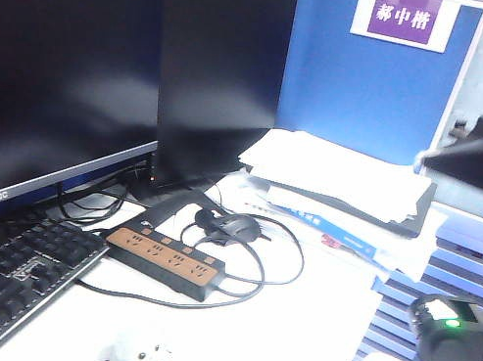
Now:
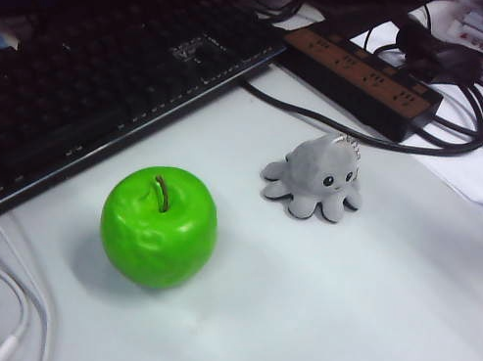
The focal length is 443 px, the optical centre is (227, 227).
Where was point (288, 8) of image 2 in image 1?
[114, 205]
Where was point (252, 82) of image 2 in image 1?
[85, 279]
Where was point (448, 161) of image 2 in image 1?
[241, 306]
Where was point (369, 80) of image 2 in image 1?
[173, 261]
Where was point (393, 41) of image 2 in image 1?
[193, 220]
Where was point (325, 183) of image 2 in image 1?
[140, 357]
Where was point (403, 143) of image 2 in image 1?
[205, 301]
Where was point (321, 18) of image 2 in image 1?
[141, 208]
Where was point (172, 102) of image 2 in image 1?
[15, 318]
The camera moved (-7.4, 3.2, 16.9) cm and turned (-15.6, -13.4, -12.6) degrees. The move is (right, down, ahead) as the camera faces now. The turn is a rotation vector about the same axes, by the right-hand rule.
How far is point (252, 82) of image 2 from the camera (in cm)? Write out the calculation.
Same point in image 1: (85, 279)
Lens distortion: small
Without the rotation = (85, 279) rotated by (15.6, 13.4, 12.6) degrees = (197, 138)
Parallax in y = 138 - 82 = 56 px
Pixels from centre = 138 - 227 = -89 px
Depth = (focal length · move down - pixels from centre · move ahead) / parallax = (443 · 3.2 - (-89) · 16.9) / 56 = (1417.6 - (-1504.1)) / 56 = 2921.7 / 56 = 52.2 cm
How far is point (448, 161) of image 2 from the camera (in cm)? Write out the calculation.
Same point in image 1: (241, 306)
Lens distortion: small
Without the rotation = (241, 306) rotated by (15.6, 13.4, 12.6) degrees = (342, 198)
Parallax in x = 342 - 448 = -106 px
Pixels from centre = 342 - 227 = 115 px
Depth = (focal length · move right - pixels from centre · move ahead) / parallax = (443 · (-7.4) - 115 · 16.9) / (-106) = (-3278.2 - 1943.5) / (-106) = -5221.7 / (-106) = 49.3 cm
